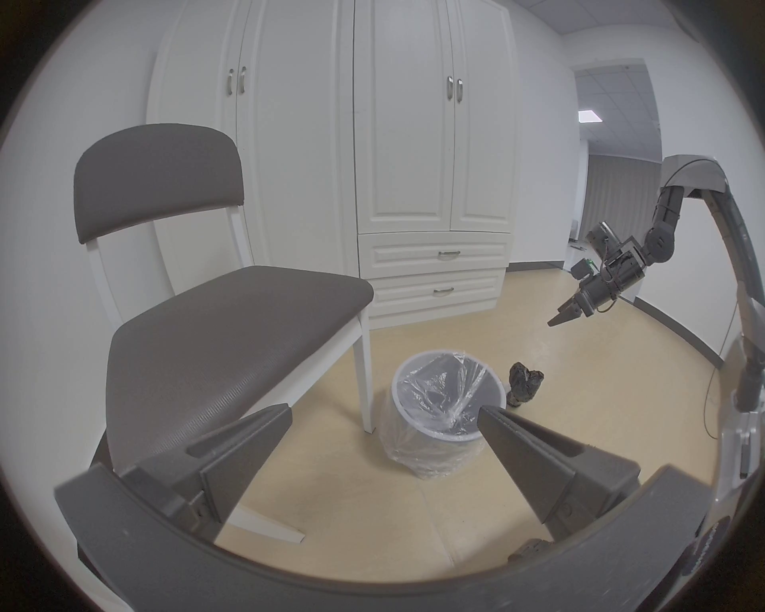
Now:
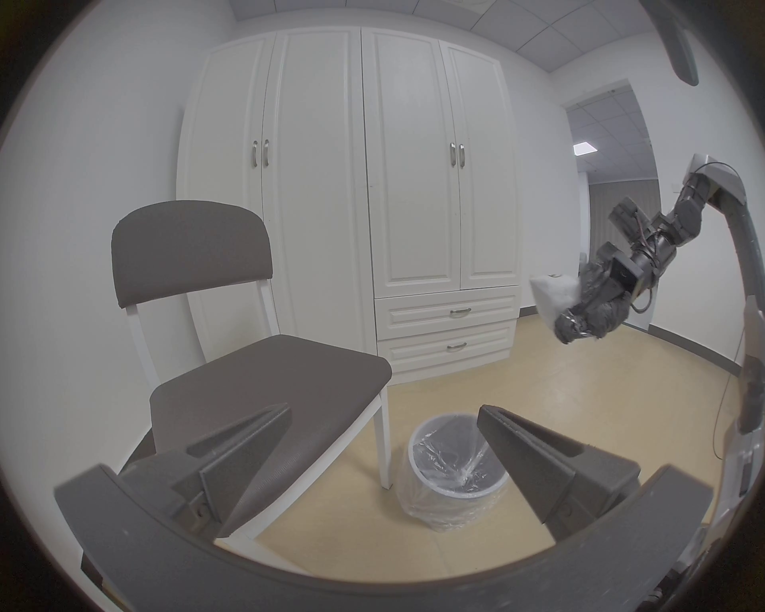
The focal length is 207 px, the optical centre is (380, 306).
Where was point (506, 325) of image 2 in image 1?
[494, 273]
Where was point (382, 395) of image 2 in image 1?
[362, 323]
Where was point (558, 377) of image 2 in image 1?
[543, 331]
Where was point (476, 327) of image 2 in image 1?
[464, 272]
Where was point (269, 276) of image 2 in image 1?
[240, 202]
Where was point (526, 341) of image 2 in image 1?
[513, 294]
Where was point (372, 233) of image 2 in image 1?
[357, 162]
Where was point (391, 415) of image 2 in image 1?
[374, 355]
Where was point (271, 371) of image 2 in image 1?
[237, 295]
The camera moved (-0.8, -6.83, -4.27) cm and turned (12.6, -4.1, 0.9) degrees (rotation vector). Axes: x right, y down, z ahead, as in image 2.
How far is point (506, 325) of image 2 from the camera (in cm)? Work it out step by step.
Same point in image 1: (494, 273)
Lens distortion: too large to triangulate
Depth: about 101.9 cm
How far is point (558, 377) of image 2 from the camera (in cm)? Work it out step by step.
Same point in image 1: (543, 331)
Lens distortion: too large to triangulate
Depth: about 84.6 cm
